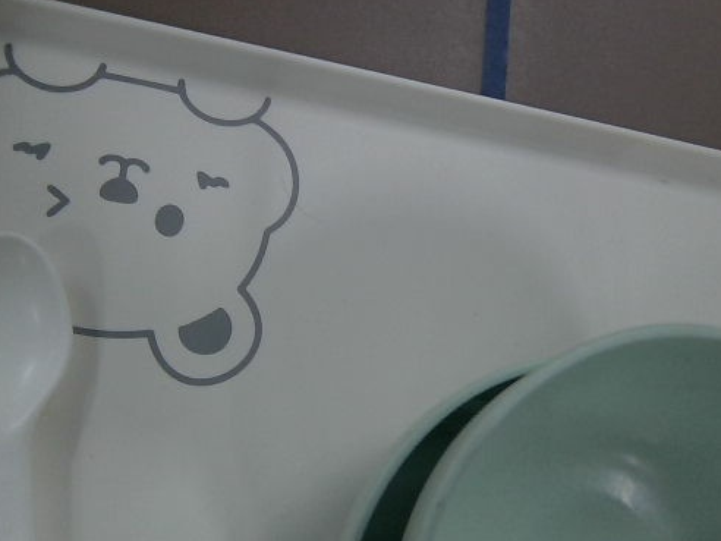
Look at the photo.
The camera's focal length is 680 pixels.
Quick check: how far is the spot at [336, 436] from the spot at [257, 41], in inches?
Approximately 5.4 in
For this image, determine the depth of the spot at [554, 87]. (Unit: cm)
Approximately 26.4 cm
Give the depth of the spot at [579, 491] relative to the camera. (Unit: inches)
Approximately 7.9 in
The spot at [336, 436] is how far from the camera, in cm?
Approximately 22.1 cm
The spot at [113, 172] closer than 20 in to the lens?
Yes
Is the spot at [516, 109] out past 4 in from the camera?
Yes
